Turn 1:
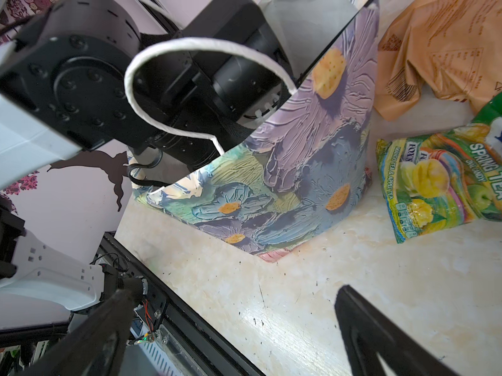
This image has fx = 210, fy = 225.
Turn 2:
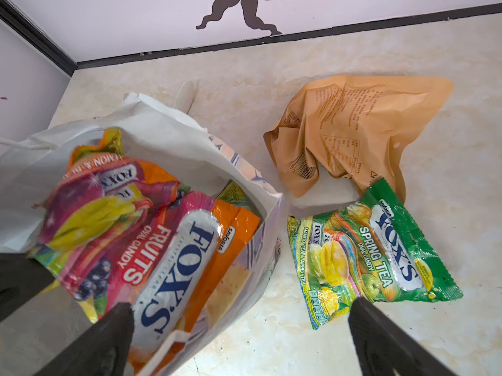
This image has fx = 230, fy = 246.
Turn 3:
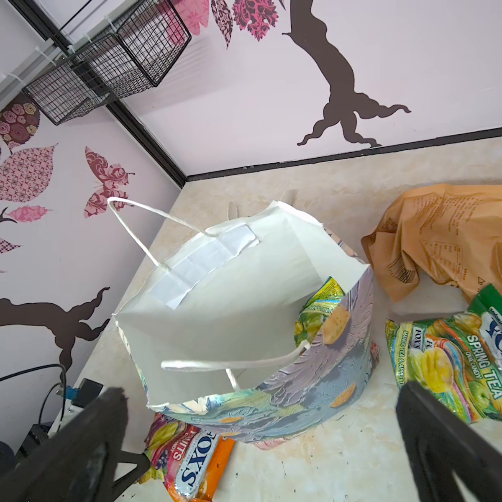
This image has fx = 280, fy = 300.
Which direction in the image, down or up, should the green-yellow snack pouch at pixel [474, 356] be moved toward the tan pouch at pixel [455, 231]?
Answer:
up
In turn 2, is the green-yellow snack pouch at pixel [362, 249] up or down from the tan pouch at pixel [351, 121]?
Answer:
down
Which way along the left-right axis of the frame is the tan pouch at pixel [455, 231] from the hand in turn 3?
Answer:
right
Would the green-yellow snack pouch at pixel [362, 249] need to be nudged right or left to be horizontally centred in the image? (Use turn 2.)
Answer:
left
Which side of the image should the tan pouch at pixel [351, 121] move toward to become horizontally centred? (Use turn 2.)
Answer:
left
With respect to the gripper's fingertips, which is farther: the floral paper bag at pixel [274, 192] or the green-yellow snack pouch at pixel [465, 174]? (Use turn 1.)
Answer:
the green-yellow snack pouch
